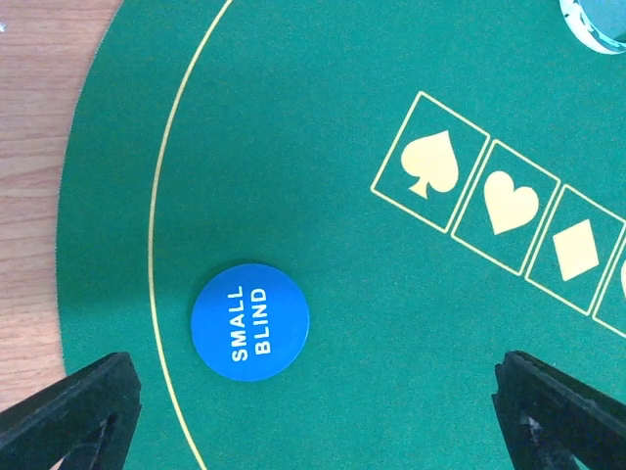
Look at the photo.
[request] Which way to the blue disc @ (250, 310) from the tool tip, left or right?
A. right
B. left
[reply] B.
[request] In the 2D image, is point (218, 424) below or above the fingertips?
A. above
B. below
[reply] B.
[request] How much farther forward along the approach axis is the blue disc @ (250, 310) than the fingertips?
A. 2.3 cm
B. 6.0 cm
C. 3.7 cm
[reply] B.
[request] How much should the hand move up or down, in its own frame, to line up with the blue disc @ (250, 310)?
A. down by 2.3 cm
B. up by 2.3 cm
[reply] A.
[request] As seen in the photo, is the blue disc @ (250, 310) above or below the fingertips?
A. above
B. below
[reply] A.
